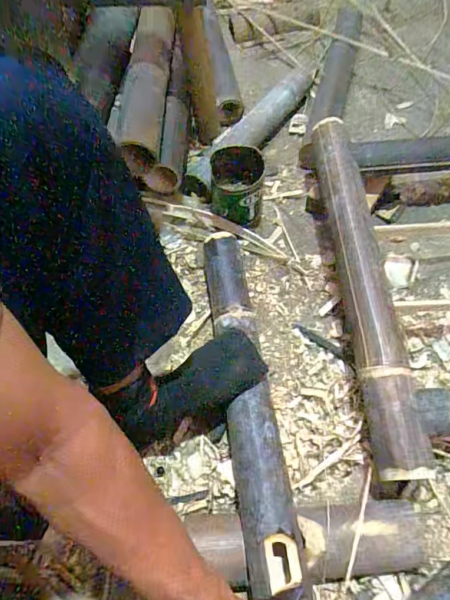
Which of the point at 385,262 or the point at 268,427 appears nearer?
the point at 268,427

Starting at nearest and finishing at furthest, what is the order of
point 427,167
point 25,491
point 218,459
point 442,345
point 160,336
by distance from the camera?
point 25,491 < point 160,336 < point 218,459 < point 442,345 < point 427,167

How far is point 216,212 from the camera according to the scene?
30.14 inches

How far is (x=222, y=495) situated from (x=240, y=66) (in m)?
1.168

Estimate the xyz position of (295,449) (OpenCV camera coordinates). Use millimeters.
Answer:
(102, 217, 580)

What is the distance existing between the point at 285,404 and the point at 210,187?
0.431m

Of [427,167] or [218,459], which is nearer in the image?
[218,459]

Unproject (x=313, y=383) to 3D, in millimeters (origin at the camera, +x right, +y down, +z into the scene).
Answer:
(138, 130, 624)

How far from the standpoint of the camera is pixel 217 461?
0.578 m

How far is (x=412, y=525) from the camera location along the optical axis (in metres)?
0.477

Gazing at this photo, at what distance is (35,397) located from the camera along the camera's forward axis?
0.877 feet

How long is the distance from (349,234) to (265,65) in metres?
0.726

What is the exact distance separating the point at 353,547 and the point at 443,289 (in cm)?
43.5

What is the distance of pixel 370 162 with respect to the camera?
2.296ft

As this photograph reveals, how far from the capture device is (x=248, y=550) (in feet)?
1.552

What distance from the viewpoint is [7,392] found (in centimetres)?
25.5

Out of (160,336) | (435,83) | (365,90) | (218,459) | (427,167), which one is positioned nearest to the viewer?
(160,336)

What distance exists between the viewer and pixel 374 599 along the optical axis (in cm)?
49.2

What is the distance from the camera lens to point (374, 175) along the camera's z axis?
0.711m

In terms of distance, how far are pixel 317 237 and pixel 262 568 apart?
52.8 cm

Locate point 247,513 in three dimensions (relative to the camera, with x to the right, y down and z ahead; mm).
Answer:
(27, 258, 484)

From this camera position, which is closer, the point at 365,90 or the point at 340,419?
the point at 340,419

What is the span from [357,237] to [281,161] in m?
0.280
